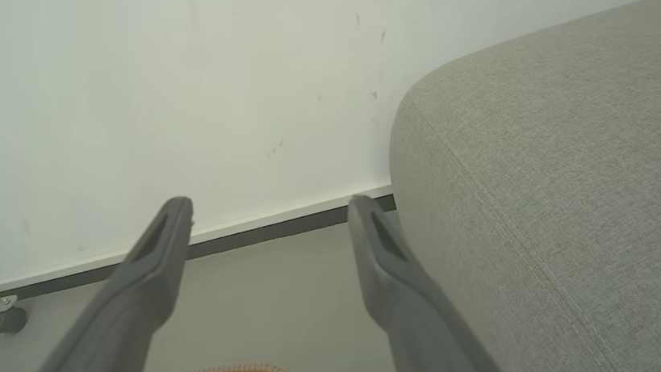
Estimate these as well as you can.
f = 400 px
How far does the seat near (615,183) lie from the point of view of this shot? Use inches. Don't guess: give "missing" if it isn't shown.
~10.6 inches.

